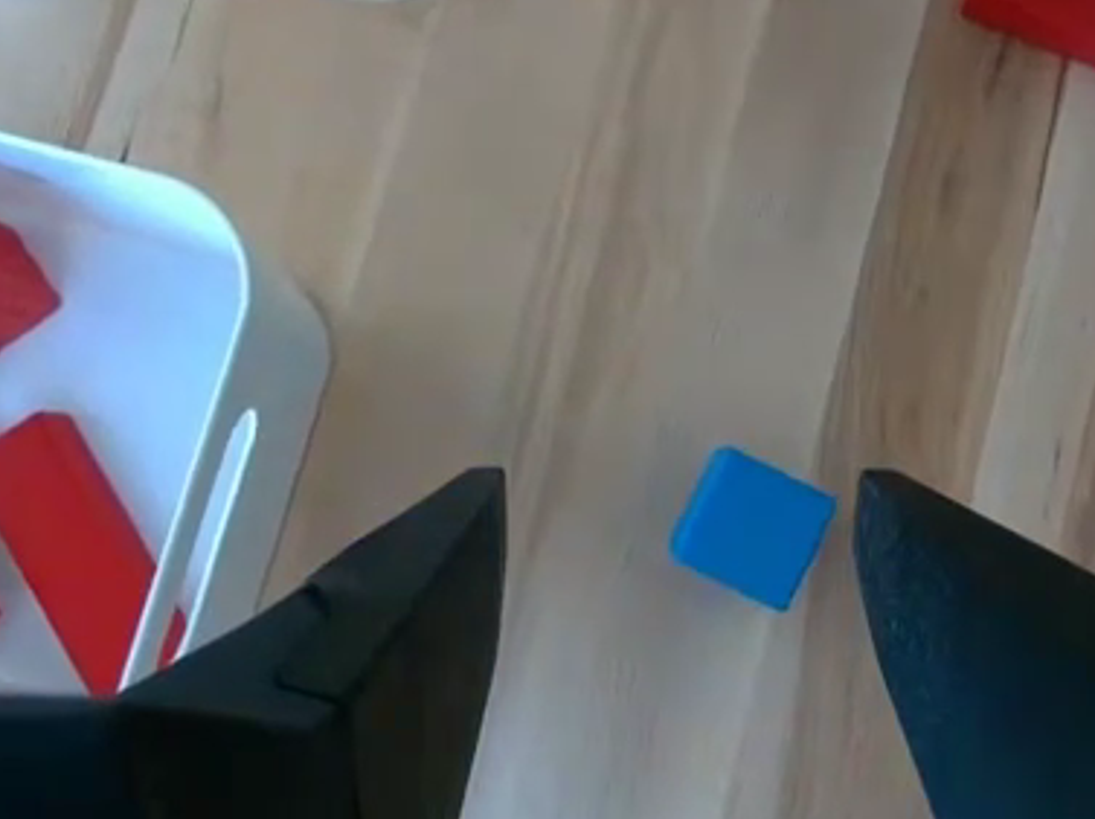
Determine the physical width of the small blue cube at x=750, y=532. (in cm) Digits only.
3.2
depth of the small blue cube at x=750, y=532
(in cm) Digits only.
22.7
